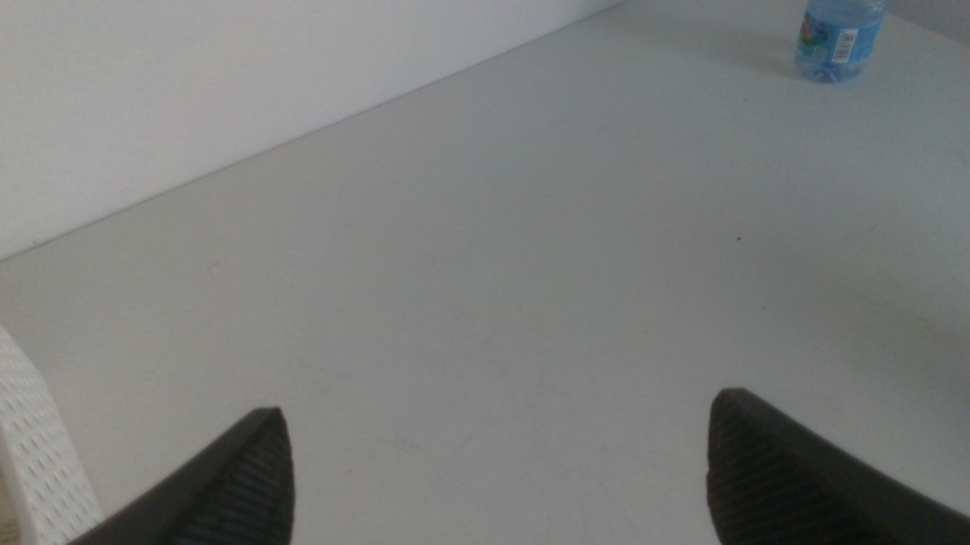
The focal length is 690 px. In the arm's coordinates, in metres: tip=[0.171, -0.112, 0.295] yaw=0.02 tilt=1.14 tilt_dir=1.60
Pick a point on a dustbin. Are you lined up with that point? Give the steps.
Dustbin: at (31, 441)
Where the gripper would land if lowered straight down: below the picture
Error right in the picture ≈ -0.265 m
Error up in the picture ≈ 0.142 m
Picture right, in the arm's axes = (cos(yaw), sin(yaw)) = (cos(0.02), sin(0.02)) = (1.000, 0.020)
Picture up, in the arm's axes = (-sin(yaw), cos(yaw)) = (-0.020, 1.000)
Move = error right * picture right + error up * picture up = -0.265 * (1.000, 0.020) + 0.142 * (-0.020, 1.000) = (-0.268, 0.137) m
Goal = tip + move = (0.171, -0.112) + (-0.268, 0.137) = (-0.097, 0.025) m
Length of the move = sqrt((-0.268)^2 + 0.137^2) = 0.301 m
Lined up (within 0.02 m)? 0.301 >= 0.02, so no
